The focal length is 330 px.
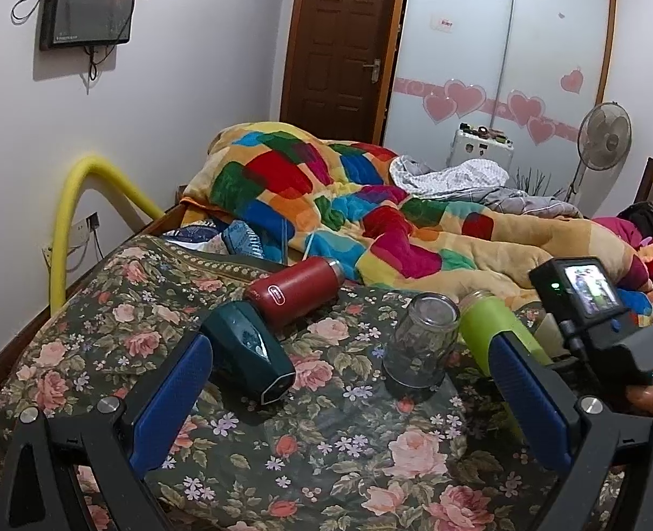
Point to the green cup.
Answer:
[498, 330]

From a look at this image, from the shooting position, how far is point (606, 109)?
117.4 cm

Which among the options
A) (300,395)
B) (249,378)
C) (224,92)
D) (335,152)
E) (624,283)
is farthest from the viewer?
(224,92)

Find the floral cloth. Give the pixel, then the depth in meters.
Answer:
[328, 459], 0.259 meters

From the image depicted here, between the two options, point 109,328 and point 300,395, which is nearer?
point 300,395

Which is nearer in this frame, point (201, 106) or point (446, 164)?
point (201, 106)

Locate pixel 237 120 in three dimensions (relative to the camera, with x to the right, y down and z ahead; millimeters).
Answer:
(-673, -1050, 2214)

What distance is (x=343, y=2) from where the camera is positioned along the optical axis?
2.12m

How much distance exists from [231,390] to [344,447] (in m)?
0.12

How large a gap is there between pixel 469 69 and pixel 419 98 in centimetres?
39.9

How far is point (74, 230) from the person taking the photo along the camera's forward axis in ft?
3.35

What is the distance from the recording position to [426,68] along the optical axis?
1794mm

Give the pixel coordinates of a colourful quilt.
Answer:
(377, 206)

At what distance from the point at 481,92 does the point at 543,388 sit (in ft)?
7.42

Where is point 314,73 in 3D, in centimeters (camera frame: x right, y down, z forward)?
(-12.8, -163.9, 251.9)

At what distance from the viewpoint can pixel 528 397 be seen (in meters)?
0.07

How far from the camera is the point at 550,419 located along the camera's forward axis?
62 mm

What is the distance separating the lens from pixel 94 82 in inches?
34.74

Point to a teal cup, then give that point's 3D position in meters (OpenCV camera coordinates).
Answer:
(253,357), at (-0.065, 0.081, 0.282)

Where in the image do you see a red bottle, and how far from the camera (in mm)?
(296, 289), 374 mm

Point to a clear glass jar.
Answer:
(420, 341)

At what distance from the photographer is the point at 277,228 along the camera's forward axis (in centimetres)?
69.0

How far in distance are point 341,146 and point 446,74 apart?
48.53 inches
